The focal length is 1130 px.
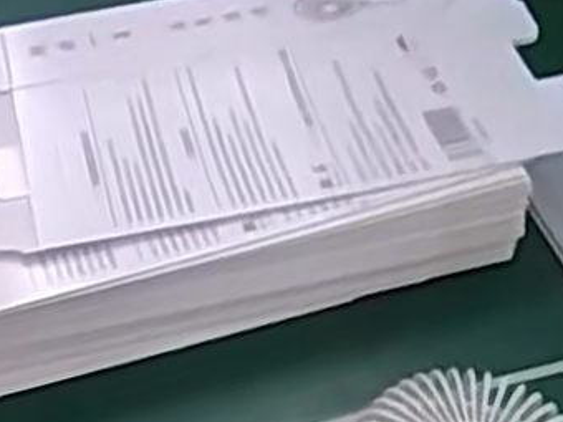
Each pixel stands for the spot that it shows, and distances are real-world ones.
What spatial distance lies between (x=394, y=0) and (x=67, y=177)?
6.86 inches

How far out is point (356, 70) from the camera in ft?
1.56

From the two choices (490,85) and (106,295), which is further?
(490,85)

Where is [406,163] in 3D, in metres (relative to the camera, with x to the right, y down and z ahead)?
(0.048, -0.019, 0.448)

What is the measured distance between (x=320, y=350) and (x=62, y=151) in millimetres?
132

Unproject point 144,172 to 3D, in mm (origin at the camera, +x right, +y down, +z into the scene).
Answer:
(-55, -15, 453)

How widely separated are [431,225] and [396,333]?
0.158ft

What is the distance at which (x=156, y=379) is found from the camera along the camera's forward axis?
450 mm

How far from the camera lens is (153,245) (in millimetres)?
422

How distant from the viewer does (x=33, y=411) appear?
1.434 ft

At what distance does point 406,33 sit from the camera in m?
0.50

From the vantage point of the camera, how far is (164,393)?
444 millimetres

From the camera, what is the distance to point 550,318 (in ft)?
1.52

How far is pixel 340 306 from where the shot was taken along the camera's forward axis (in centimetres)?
47.2

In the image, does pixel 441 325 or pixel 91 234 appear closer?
pixel 91 234

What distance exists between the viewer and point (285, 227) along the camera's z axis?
0.43 meters

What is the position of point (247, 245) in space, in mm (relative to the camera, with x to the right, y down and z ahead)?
(-13, 13, 426)

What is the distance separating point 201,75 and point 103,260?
0.351 ft

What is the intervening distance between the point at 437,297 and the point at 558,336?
0.162 feet

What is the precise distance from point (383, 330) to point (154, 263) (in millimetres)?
103
